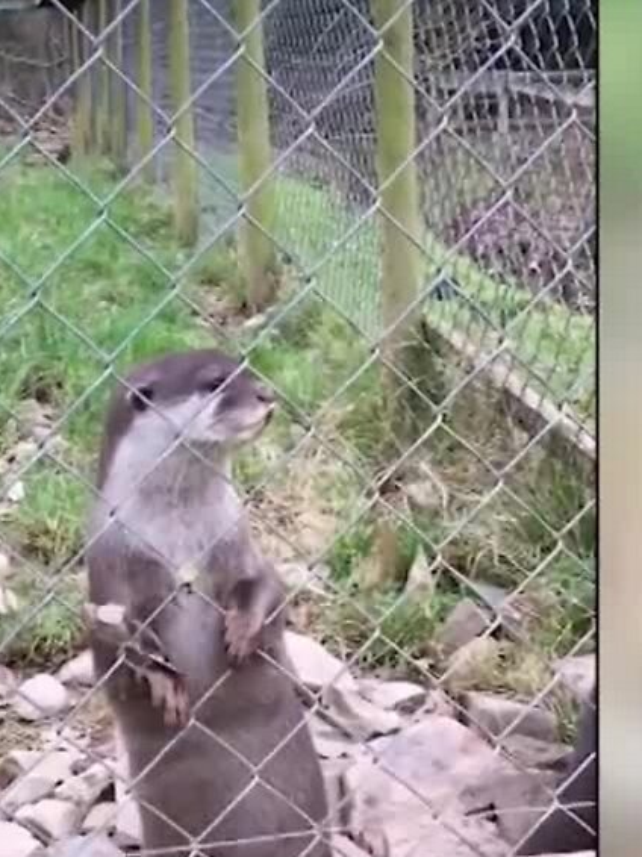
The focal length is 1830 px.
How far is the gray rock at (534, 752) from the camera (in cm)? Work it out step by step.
Edges: (497, 745), (565, 759)
Actual size: about 7.8 cm
Size in the image = sqrt((565 - 497)^2 + (759 - 745)^2) = 69 px
Depth = focal length * actual size / size in the image = 1830 * 7.8 / 69 = 206.9 cm
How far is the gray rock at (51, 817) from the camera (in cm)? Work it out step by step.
Edges: (13, 818), (81, 818)
Actual size: about 7.6 cm
Size in the image = 81 - 13 = 68 px
Depth = focal length * actual size / size in the image = 1830 * 7.6 / 68 = 204.5 cm
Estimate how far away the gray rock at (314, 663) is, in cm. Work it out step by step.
Edges: (283, 632), (353, 688)
Actual size: about 11.5 cm
Size in the image = sqrt((353 - 283)^2 + (688 - 632)^2) = 90 px
Depth = focal length * actual size / size in the image = 1830 * 11.5 / 90 = 233.8 cm
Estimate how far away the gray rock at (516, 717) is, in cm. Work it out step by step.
Edges: (463, 711), (558, 727)
Actual size: about 11.5 cm
Size in the image = sqrt((558 - 463)^2 + (727 - 711)^2) = 96 px
Depth = focal length * actual size / size in the image = 1830 * 11.5 / 96 = 219.2 cm
